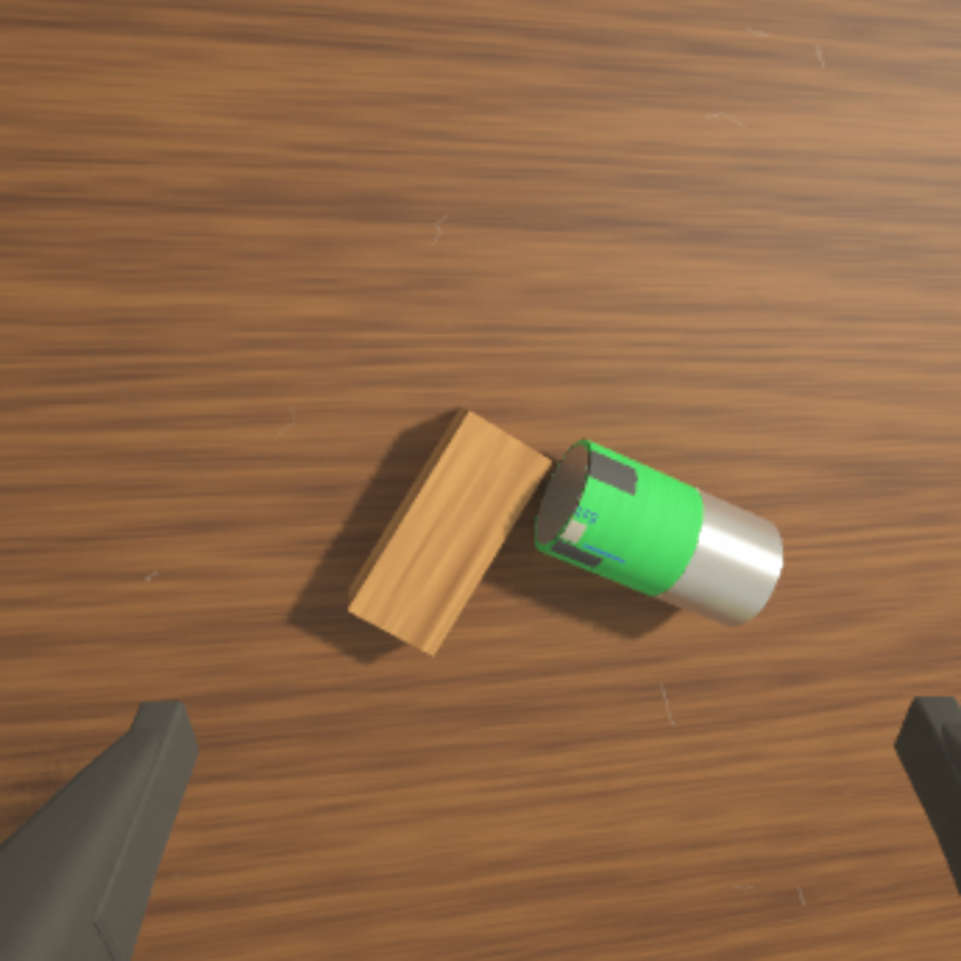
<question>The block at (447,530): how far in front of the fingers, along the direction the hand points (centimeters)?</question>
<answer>About 9.8 cm.</answer>
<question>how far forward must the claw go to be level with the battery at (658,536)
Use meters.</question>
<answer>About 0.093 m.</answer>
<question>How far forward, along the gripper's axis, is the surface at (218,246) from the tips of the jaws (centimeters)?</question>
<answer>About 13.9 cm.</answer>
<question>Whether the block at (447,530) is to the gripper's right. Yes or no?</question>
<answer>No.</answer>
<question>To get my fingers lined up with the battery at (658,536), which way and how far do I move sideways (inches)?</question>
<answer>Right 1.4 in.</answer>
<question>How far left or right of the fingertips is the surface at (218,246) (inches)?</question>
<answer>Left 3.2 in.</answer>
